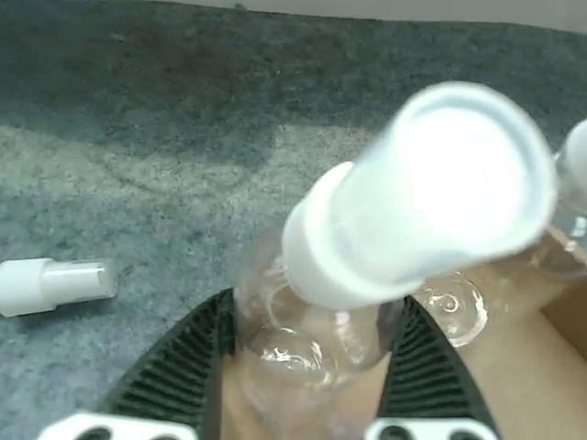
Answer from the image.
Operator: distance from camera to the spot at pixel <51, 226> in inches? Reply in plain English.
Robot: In this image, the depth of the spot at pixel <51, 226> is roughly 7.7 in.
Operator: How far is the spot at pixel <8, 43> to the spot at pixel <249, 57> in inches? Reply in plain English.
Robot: Between the spot at pixel <8, 43> and the spot at pixel <249, 57>, the distance is 5.9 in.
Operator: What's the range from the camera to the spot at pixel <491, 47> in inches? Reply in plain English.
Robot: Looking through the camera, the spot at pixel <491, 47> is about 10.9 in away.
